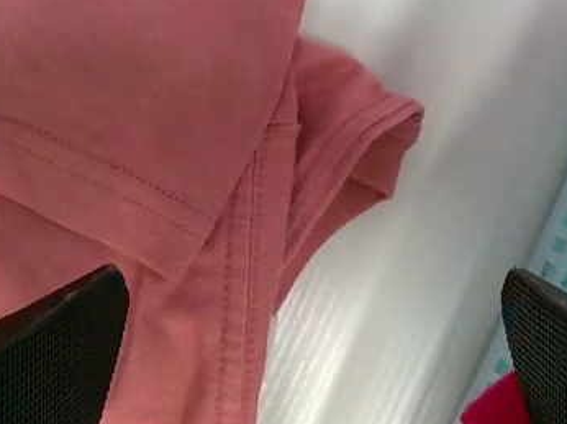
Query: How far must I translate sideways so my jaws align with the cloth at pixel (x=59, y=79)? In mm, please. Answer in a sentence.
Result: For the fingers to line up with the cloth at pixel (x=59, y=79), the hand should shift 64mm to the left.
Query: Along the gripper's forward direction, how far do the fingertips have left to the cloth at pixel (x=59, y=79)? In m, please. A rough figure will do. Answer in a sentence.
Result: The along-axis distance from the fingertips to the cloth at pixel (x=59, y=79) works out to 0.04m.
